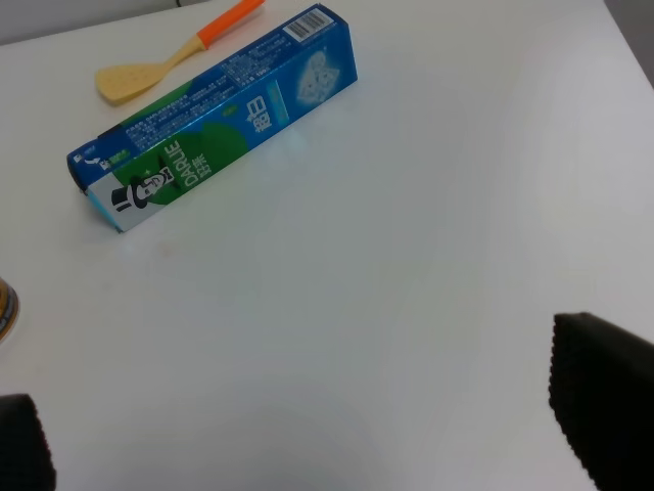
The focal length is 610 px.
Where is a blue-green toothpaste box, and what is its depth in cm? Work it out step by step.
Pixel: (153, 158)
Edges: (88, 197), (350, 39)
Size in pixels = √((350 - 88)² + (197 - 39)²) = 306 px
Actual size ≈ 25.0 cm
Depth = focal length · actual size / size in pixels = 610 · 25.0 / 306 = 49.8 cm
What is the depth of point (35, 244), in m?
0.480
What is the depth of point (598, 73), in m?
0.544
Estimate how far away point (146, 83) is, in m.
0.585
